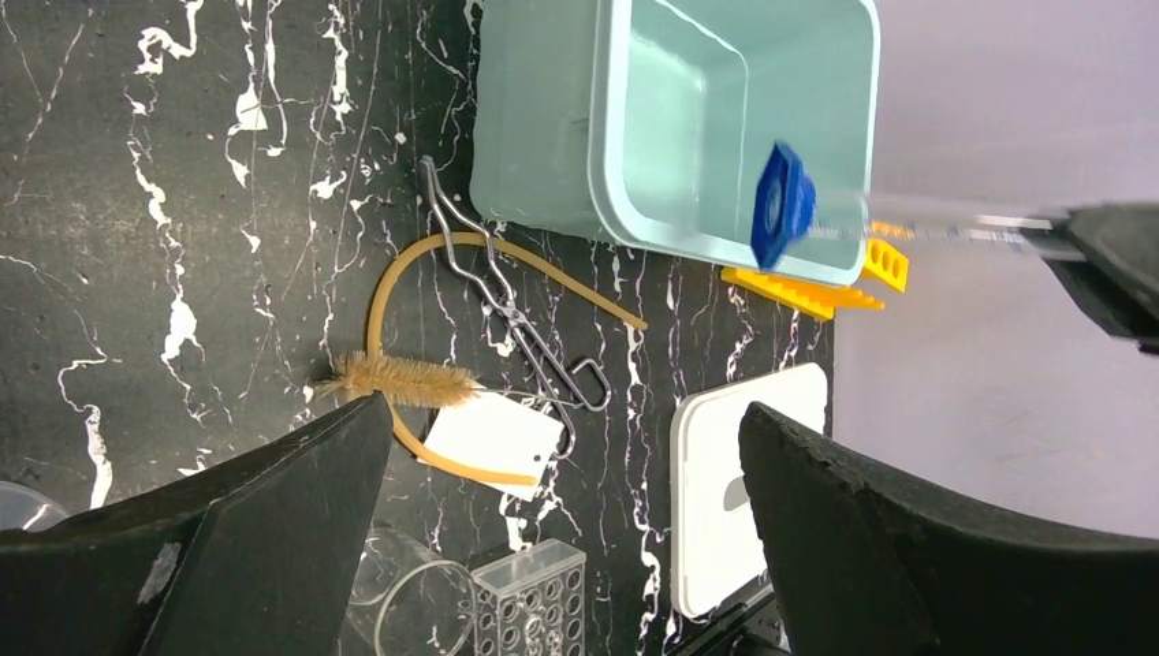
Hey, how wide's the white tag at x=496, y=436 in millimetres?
Somewhere near 48mm.
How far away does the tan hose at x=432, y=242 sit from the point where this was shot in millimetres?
Close to 355mm.
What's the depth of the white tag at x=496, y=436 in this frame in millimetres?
Depth: 395mm.
